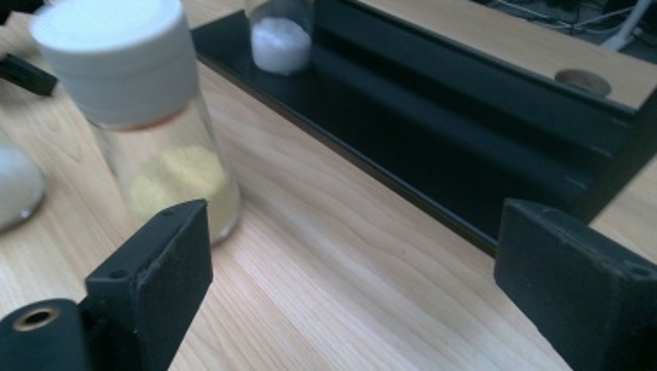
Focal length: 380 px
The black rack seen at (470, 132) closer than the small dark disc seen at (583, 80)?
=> Yes
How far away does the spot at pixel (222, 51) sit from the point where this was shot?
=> Depth: 37.5 centimeters.
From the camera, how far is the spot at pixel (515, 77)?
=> Close to 36.4 centimeters.
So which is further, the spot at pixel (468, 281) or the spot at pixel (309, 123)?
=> Probably the spot at pixel (309, 123).
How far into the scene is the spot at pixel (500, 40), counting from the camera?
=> Somewhere near 41.2 centimeters.
